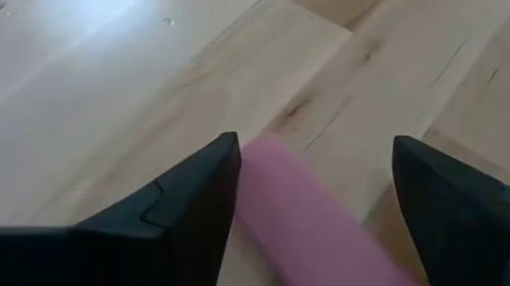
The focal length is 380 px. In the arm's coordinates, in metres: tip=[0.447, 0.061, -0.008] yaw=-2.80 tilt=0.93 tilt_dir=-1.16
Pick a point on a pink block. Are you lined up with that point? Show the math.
Pink block: at (312, 231)
Spot straight below the gripper: (319, 154)
Offset right in the image ≈ -0.003 m
Offset up in the image ≈ -0.022 m
Image right, in the arm's axes = (cos(yaw), sin(yaw)) = (cos(-2.80), sin(-2.80)) = (-0.942, -0.335)
Image up, in the arm's axes = (-sin(yaw), cos(yaw)) = (0.335, -0.942)
Move = offset right × image right + offset up × image up = -0.003 × (-0.942, -0.335) + (-0.022) × (0.335, -0.942) = (-0.005, 0.022) m
New position = tip + move = (0.447, 0.061) + (-0.005, 0.022) = (0.442, 0.083) m
Length of the move = √((-0.005)² + 0.022²) = 0.023 m
Lined up (within 0.02 m)? 0.023 ≥ 0.02, so no
